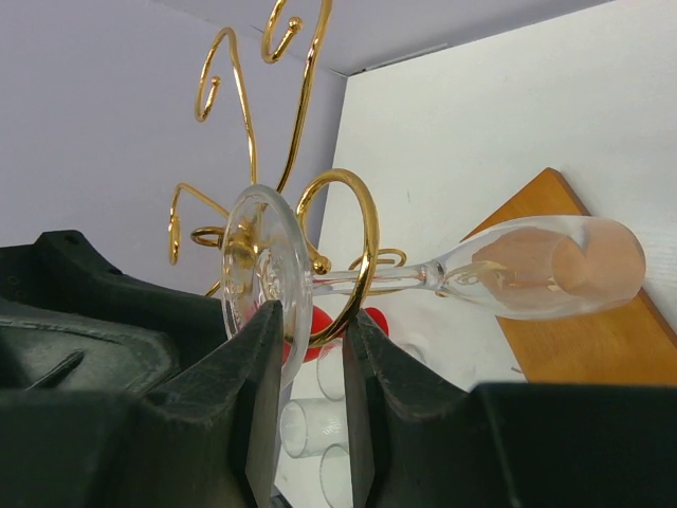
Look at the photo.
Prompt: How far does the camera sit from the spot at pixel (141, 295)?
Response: The camera is 7.9in from the spot at pixel (141, 295).

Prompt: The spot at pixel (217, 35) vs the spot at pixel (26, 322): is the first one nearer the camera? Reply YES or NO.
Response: NO

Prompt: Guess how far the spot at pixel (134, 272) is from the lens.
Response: Its depth is about 24.4in.

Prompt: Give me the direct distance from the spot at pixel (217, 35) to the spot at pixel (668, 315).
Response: Approximately 23.8in.

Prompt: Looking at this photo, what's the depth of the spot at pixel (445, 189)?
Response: I'd estimate 21.8in.

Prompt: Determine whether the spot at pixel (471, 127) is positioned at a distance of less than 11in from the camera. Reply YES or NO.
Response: NO

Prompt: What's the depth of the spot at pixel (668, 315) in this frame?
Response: Close to 14.0in.

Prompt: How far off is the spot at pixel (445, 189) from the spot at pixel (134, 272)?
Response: Roughly 16.8in in a straight line.

